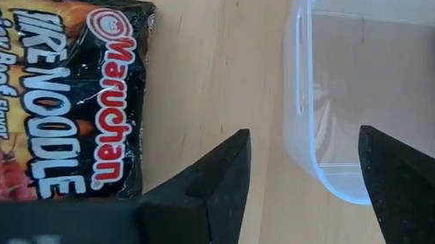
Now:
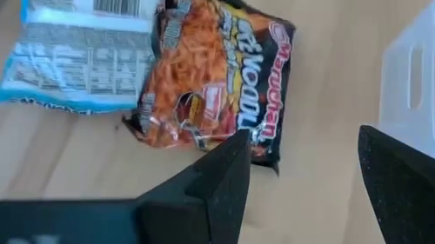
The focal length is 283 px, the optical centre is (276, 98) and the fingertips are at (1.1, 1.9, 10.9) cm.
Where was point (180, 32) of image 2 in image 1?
out of view
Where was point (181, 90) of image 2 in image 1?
out of view
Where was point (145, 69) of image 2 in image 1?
out of view
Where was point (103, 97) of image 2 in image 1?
out of view
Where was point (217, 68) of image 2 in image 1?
out of view
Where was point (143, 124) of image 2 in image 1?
out of view
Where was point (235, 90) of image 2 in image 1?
[13, 130]
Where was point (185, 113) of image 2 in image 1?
out of view
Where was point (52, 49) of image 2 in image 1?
out of view
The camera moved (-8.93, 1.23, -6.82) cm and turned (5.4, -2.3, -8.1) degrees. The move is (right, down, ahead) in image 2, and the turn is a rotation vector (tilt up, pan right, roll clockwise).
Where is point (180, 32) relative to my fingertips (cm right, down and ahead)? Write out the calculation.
Same point in image 1: out of view, so can't triangulate
Depth by eye ≈ 18.8 cm
Right of the camera = (x - centre x) × depth / focal length = (180 - 276) × 18.8 / 283 = -6.4 cm
Down from the camera = (y - centre y) × depth / focal length = (32 - 98) × 18.8 / 283 = -4.4 cm
From the fingertips = (right, down, depth) - fingertips = (-6.4, -4.4, 18.8) - (1.1, 1.9, 10.9) = (-7.5, -6.3, 7.9) cm
Between the fingers? no
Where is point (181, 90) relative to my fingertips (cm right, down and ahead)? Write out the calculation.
Same point in image 1: out of view, so can't triangulate
Depth by eye ≈ 18.2 cm
Right of the camera = (x - centre x) × depth / focal length = (181 - 276) × 18.2 / 283 = -6.1 cm
Down from the camera = (y - centre y) × depth / focal length = (90 - 98) × 18.2 / 283 = -0.5 cm
From the fingertips = (right, down, depth) - fingertips = (-6.1, -0.5, 18.2) - (1.1, 1.9, 10.9) = (-7.2, -2.4, 7.3) cm
Between the fingers? no
